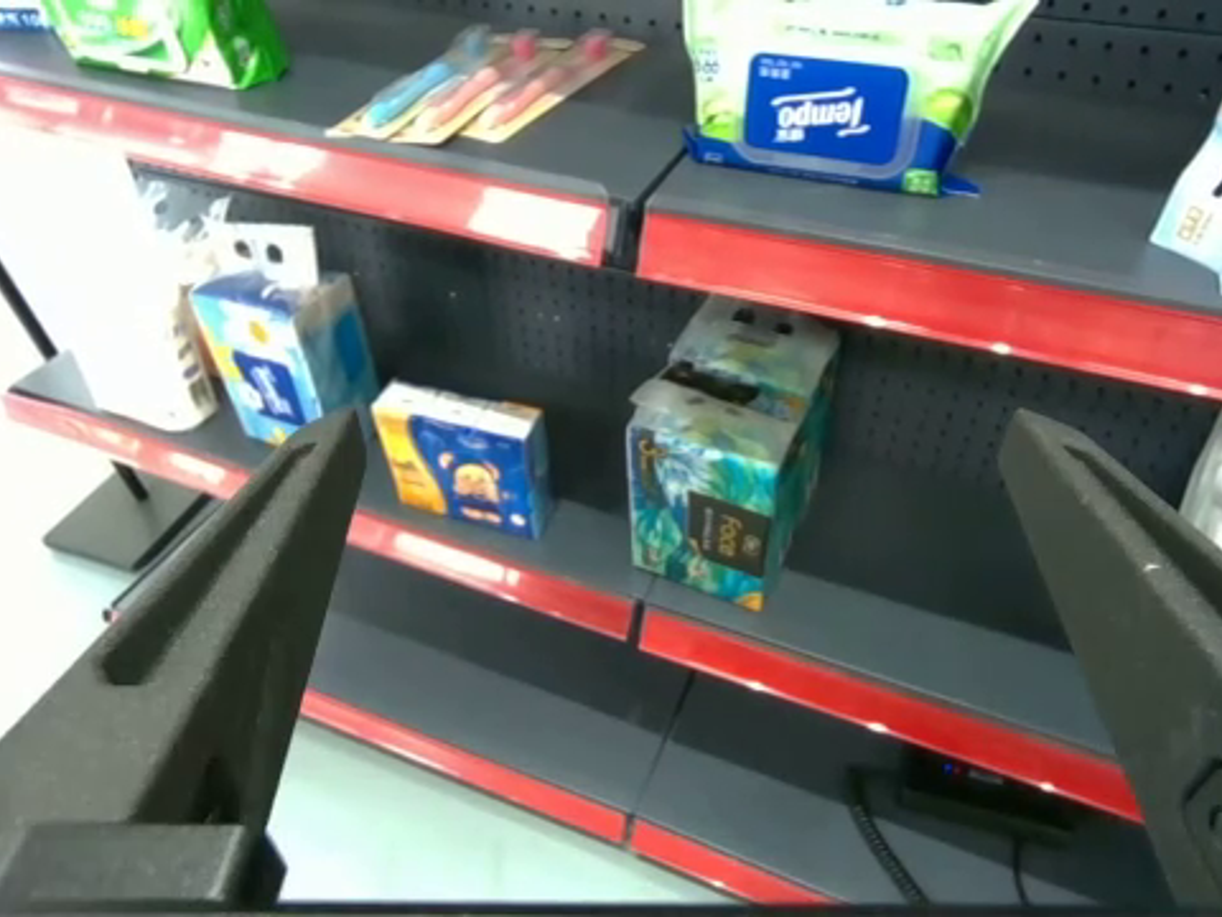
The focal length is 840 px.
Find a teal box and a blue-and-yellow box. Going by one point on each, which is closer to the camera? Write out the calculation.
Teal box: at (731, 475), depth ~ 65.3 cm
Blue-and-yellow box: at (464, 459), depth ~ 75.4 cm
Compare the depths: 65.3 < 75.4
Closer to the camera: teal box
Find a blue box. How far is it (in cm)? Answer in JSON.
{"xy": [278, 342], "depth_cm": 77.3}
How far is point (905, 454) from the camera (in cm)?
84.1
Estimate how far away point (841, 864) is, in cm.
92.7
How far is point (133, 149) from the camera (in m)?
0.613
